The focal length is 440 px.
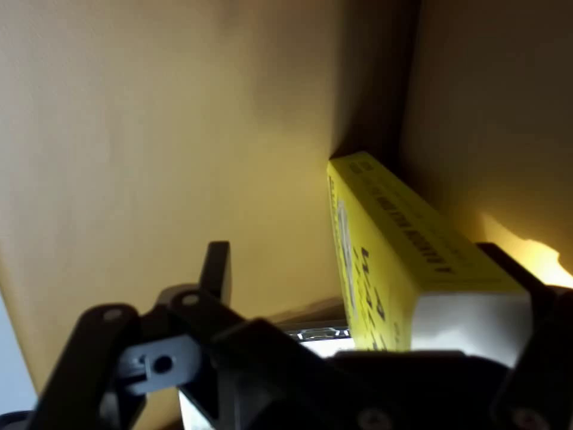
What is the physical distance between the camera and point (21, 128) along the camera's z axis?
8.58 inches

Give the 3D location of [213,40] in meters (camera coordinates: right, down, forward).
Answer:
(-0.039, -0.095, 0.236)

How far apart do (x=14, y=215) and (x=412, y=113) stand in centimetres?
24.9

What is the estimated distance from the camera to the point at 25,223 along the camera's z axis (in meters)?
0.245

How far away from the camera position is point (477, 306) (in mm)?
129

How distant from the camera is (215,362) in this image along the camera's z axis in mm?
95

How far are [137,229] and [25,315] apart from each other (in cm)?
9.1

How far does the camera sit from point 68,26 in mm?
204

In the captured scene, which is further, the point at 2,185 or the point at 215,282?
the point at 2,185

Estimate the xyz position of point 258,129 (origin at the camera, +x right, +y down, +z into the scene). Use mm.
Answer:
(-18, -53, 274)

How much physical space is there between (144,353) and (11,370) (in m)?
2.003

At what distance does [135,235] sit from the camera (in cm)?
27.7

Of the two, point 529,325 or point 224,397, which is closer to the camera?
point 224,397

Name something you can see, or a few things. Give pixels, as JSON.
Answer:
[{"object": "yellow book", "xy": [410, 227]}]

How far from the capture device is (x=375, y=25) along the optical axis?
27.0cm

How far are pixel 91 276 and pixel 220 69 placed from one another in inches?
6.09

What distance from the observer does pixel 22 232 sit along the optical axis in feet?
0.809
